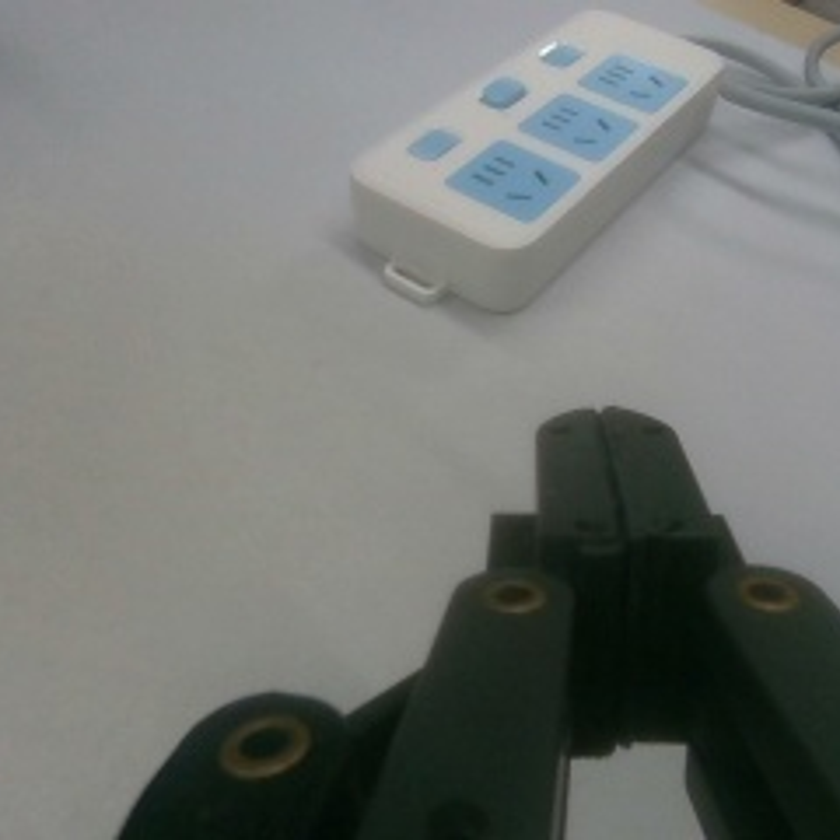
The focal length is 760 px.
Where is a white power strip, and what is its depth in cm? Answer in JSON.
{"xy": [488, 190], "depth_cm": 24.6}
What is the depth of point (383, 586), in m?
0.193
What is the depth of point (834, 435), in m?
0.236
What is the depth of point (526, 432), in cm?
22.7
